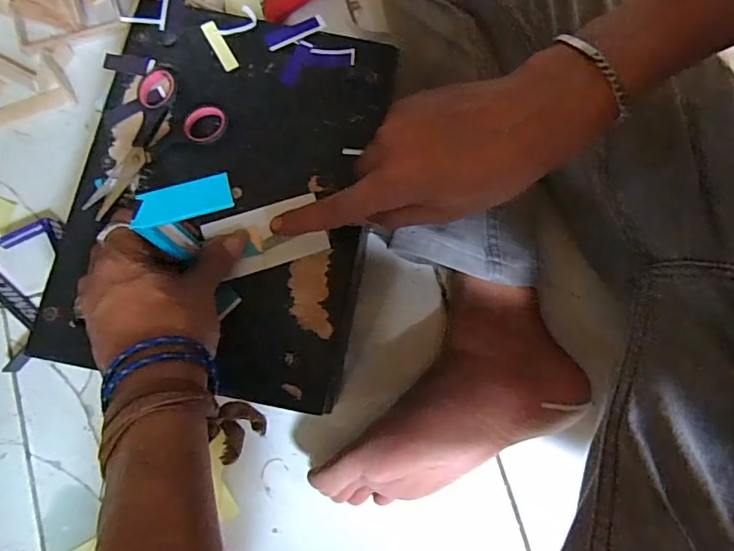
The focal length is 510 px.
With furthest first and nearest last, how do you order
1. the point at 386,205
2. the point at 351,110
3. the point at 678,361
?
the point at 351,110 > the point at 678,361 > the point at 386,205

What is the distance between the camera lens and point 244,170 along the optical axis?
36.7 cm

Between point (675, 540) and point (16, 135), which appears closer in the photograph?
point (675, 540)

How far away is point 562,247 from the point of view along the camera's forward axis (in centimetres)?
47.5

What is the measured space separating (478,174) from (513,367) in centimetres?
19.2

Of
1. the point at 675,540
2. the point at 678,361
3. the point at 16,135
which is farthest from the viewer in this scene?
the point at 16,135

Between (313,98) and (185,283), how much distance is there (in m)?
0.175

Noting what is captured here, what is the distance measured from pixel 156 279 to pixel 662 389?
308 millimetres

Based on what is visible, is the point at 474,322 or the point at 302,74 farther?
the point at 474,322

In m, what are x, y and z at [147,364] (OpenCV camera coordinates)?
(-0.101, 0.041, 0.236)

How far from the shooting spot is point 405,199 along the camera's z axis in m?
0.295

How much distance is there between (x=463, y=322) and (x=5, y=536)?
0.434m

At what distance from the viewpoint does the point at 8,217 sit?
1.587 ft

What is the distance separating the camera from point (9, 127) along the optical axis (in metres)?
0.499

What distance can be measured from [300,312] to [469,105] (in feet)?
0.560

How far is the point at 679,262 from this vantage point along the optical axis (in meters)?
0.363

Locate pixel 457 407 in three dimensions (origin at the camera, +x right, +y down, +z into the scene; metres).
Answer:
(0.073, 0.105, 0.411)

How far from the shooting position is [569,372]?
40.9 cm

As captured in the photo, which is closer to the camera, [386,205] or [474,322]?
[386,205]

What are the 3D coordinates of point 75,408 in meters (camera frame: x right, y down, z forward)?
(-0.261, 0.119, 0.457)

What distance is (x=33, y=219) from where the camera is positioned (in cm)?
48.3

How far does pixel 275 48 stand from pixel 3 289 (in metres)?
0.328

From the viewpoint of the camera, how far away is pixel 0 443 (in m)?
0.453
